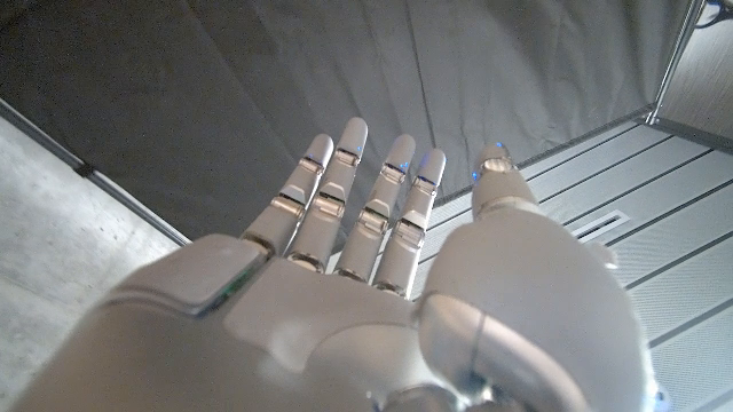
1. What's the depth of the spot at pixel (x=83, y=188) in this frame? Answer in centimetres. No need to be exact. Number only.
61
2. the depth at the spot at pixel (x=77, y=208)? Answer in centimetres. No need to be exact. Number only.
59
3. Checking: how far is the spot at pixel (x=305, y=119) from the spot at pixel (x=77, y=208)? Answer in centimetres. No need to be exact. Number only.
55
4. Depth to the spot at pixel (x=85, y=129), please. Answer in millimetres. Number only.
515
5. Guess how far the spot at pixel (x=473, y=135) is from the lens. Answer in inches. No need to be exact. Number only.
31
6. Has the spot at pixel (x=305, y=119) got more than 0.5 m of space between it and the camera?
Yes.
